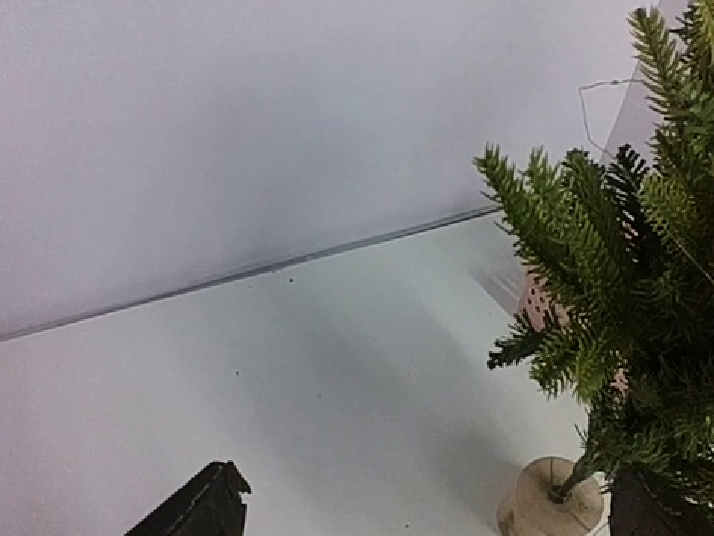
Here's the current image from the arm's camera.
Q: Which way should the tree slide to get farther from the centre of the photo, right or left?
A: right
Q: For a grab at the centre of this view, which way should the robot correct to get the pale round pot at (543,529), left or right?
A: right
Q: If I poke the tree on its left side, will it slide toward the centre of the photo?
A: no
